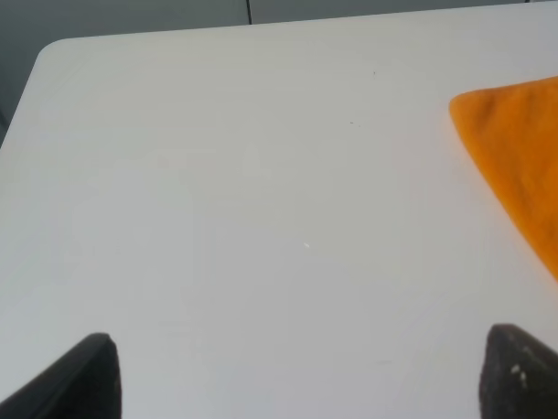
Depth to the spot at pixel (91, 235), please.

44.2 cm

Say which is more distant from the camera: the spot at pixel (316, 105) or the spot at pixel (312, 232).

The spot at pixel (316, 105)

What's the distance between the spot at pixel (119, 212) and the towel located at (522, 166)?

33.8 cm

Let me know how far beyond the towel located at (522, 166) the spot at pixel (216, 96) sits along the viewing direction.

8.1 cm

Given the spot at pixel (119, 212) and the spot at pixel (118, 112), return the one closer to the camera.

The spot at pixel (119, 212)

